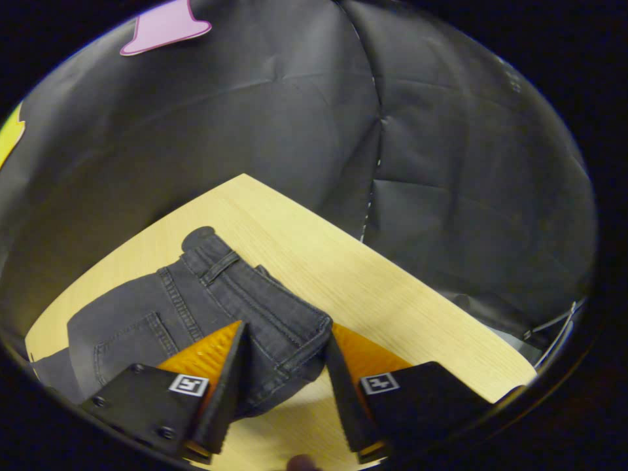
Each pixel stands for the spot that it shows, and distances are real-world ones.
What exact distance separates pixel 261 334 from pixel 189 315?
0.066 meters

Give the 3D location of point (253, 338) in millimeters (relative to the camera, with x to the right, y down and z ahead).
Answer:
(-40, 82, 126)

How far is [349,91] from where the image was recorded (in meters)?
0.391

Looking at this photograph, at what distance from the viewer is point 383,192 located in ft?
2.055

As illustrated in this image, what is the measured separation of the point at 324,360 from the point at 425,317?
0.279 feet

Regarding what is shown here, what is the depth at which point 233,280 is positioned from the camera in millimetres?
167

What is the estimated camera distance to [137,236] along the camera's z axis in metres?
0.255

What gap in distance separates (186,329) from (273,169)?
0.378 m

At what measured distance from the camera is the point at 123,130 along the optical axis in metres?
0.181

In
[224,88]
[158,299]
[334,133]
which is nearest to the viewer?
[158,299]

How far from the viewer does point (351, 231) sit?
701mm

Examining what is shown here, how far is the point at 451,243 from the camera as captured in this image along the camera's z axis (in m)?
0.606

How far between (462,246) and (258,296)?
70.6 centimetres

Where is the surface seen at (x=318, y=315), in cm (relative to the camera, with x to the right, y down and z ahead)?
(0.4, 6.3, 13.7)

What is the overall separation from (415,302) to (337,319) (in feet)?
0.213

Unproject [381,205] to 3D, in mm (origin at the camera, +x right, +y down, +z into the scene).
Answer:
(223, -111, 654)

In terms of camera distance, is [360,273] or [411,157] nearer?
[360,273]

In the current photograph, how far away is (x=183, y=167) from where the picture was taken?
0.977 feet

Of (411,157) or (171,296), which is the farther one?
(411,157)

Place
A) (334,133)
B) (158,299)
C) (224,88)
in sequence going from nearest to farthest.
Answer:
(158,299)
(224,88)
(334,133)

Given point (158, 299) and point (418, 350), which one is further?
point (158, 299)

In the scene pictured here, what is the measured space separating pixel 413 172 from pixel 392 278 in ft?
1.649

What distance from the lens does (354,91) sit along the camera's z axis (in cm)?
39.7
